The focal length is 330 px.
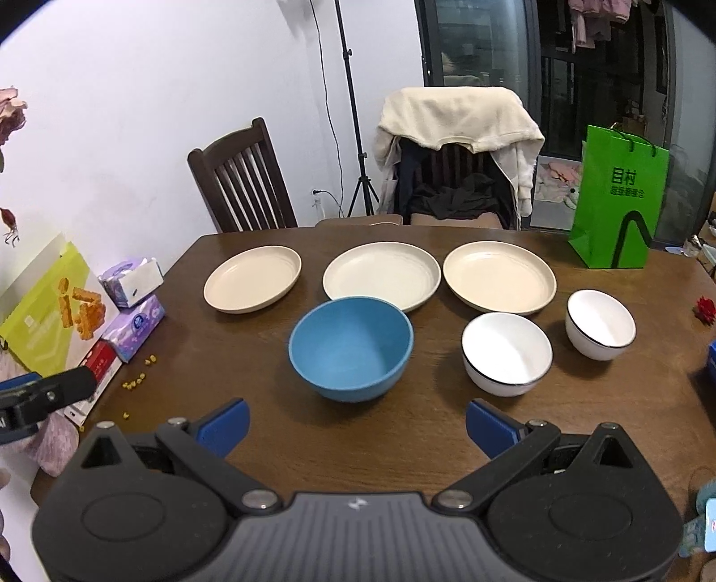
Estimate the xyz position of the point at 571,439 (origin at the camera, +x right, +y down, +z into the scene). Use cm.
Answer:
(6.1, 3.3, 7.8)

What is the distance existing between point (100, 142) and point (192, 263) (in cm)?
38.5

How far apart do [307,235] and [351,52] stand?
133.1 cm

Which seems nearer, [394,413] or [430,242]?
[394,413]

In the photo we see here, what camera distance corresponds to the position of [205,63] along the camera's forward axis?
0.696 m

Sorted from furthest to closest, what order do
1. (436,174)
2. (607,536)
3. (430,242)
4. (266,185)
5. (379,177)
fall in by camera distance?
(379,177), (436,174), (266,185), (430,242), (607,536)

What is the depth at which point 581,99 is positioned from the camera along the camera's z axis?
240.2cm

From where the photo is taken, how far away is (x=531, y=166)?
1174 millimetres

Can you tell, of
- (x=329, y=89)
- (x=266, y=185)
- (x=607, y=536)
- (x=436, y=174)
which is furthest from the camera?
(x=329, y=89)

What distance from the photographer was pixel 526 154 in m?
1.127

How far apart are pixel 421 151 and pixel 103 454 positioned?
138.8 cm

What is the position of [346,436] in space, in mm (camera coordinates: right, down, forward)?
(-16, 131, 377)

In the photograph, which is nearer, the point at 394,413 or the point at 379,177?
the point at 394,413

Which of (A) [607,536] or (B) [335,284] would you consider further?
(B) [335,284]

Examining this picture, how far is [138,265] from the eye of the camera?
50.0 cm

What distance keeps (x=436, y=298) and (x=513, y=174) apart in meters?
0.997

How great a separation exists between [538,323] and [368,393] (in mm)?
299

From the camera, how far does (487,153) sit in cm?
116.4

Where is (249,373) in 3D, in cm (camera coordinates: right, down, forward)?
(-16.0, 7.2, 46.3)

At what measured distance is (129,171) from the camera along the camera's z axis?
1.835ft

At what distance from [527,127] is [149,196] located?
1.307m

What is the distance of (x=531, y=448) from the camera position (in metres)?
0.073

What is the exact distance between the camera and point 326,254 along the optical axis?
66.3cm
